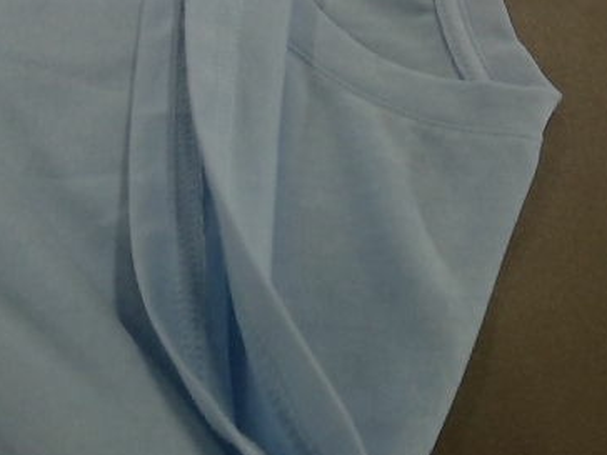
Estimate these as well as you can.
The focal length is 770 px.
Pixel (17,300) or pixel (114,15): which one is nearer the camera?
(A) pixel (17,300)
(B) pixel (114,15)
A
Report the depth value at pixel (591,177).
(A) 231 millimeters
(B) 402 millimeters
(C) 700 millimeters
A
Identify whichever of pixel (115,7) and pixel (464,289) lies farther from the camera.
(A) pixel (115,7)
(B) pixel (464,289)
A
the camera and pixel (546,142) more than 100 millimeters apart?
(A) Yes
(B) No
A
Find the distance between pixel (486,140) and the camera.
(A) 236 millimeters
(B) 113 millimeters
A
